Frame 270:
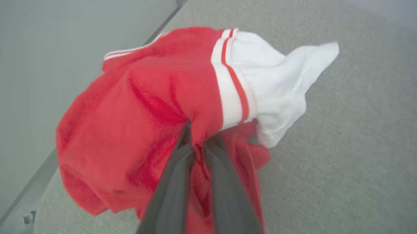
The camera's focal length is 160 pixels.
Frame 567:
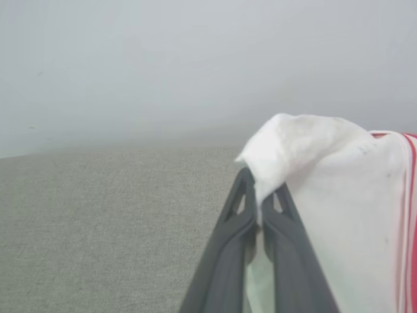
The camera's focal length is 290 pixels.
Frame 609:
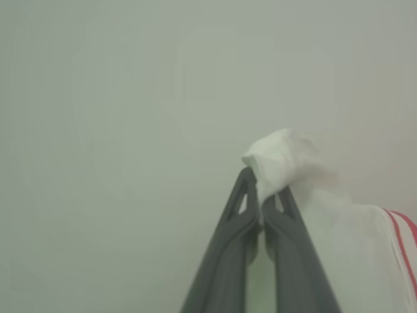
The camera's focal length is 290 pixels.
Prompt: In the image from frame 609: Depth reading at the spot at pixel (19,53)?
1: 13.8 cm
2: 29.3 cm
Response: 2: 29.3 cm

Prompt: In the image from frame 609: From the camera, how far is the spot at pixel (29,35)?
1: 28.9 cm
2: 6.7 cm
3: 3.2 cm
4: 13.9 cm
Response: 1: 28.9 cm

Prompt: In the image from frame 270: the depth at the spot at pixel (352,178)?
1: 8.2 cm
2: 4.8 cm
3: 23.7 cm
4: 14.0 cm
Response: 4: 14.0 cm

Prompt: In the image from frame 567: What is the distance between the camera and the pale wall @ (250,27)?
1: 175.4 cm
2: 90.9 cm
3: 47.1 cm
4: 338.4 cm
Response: 3: 47.1 cm

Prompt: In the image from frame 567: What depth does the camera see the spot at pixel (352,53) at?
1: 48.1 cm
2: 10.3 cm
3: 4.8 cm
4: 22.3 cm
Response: 1: 48.1 cm

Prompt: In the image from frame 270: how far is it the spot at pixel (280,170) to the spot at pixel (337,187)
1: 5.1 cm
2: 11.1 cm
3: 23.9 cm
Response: 1: 5.1 cm

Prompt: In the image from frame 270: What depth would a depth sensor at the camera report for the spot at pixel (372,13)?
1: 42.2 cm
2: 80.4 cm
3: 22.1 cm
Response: 3: 22.1 cm

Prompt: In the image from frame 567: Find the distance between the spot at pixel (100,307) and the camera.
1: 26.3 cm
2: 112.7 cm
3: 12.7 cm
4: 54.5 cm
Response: 1: 26.3 cm

